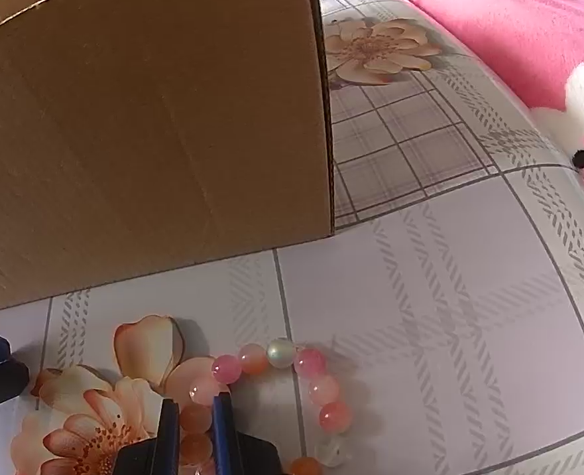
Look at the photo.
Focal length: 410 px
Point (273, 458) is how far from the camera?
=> 8.7cm.
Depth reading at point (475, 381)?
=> 11.1cm.
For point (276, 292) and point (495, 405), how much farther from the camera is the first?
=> 4.2cm.
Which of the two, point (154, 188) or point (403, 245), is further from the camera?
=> Point (403, 245).
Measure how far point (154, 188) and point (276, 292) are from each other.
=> 5.7cm.
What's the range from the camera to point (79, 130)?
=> 9.5cm.
